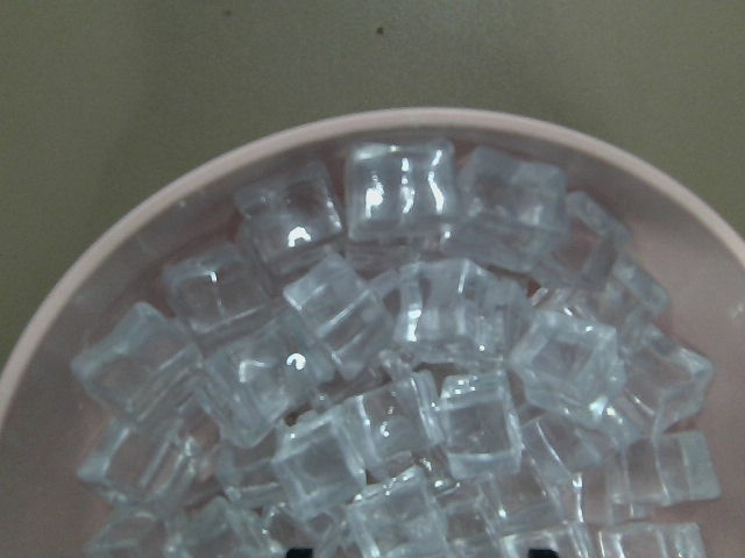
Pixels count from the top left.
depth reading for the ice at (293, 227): 132 millimetres
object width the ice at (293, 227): 26 millimetres
